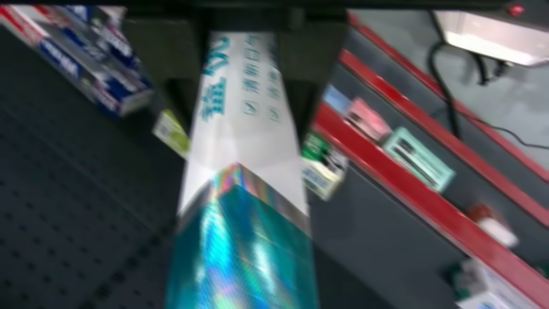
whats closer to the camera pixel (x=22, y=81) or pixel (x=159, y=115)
pixel (x=159, y=115)
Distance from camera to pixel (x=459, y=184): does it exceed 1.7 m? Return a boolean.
false
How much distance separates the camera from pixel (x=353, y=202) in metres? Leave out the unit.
0.358
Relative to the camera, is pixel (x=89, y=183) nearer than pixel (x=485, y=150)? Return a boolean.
true
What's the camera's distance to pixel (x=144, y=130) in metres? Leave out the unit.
0.448
